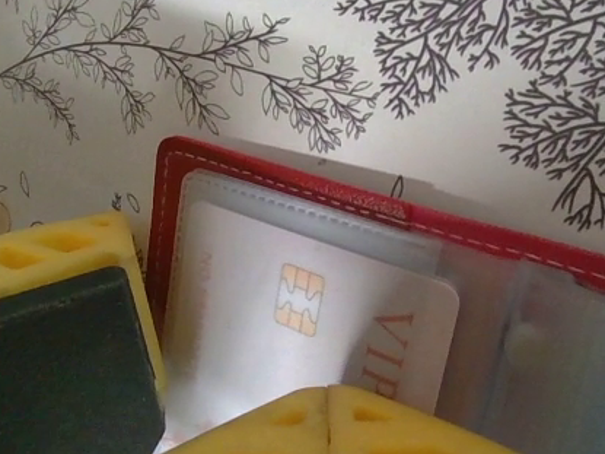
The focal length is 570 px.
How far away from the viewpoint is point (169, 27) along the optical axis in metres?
0.118

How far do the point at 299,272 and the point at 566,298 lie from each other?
0.142 feet

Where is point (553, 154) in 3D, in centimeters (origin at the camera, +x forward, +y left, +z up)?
(8.1, -3.7, 1.1)

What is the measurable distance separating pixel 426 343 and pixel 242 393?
0.040 m

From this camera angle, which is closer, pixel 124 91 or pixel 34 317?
pixel 34 317

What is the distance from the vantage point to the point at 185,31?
0.379 ft

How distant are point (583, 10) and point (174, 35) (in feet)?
0.258

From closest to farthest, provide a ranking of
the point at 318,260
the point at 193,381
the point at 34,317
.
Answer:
the point at 34,317 → the point at 318,260 → the point at 193,381

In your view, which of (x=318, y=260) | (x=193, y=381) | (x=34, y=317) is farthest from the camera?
(x=193, y=381)

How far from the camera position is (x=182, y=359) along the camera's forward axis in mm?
121

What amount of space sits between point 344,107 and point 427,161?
0.058 feet

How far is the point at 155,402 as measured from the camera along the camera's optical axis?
10.6 cm

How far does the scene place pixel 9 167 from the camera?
0.517 feet

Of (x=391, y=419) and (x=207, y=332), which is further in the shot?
(x=207, y=332)

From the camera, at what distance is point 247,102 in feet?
0.361

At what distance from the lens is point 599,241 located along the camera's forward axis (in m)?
0.080

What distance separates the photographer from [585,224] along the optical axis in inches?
3.18

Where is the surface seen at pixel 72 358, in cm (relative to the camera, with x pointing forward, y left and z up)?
(8.6, 3.4, -1.9)

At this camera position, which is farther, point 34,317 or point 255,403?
point 255,403

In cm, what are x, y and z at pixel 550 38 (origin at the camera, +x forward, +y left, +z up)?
(7.9, -3.6, 2.7)

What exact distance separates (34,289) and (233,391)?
46 mm

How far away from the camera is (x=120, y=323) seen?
0.306ft

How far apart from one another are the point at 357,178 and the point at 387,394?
1.44 inches
